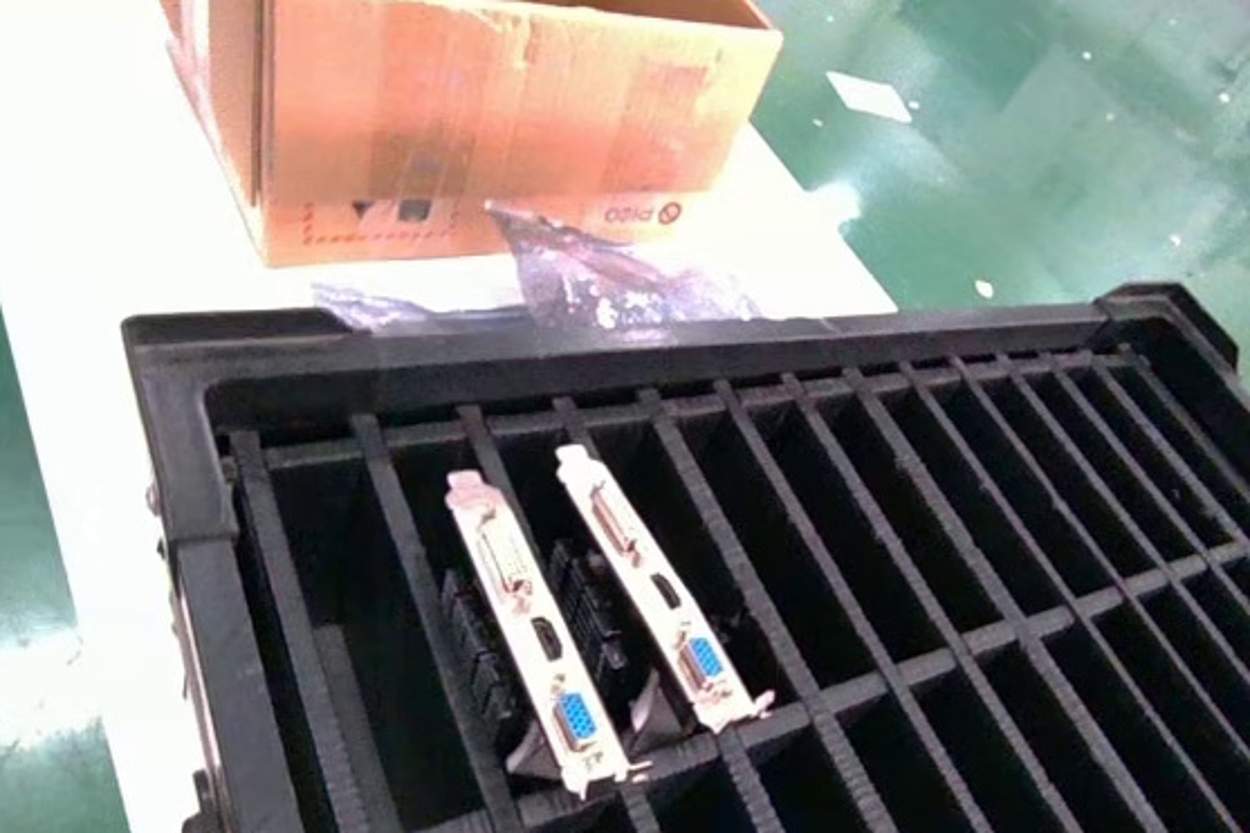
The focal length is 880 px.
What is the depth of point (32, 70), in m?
0.53
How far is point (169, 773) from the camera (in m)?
0.33
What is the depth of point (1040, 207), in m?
2.70
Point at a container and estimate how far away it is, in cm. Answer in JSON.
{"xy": [182, 548], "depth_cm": 23.2}
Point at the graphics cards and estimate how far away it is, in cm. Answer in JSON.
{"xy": [530, 638], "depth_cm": 25.2}
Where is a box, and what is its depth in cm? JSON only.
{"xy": [474, 99], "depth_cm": 47.1}
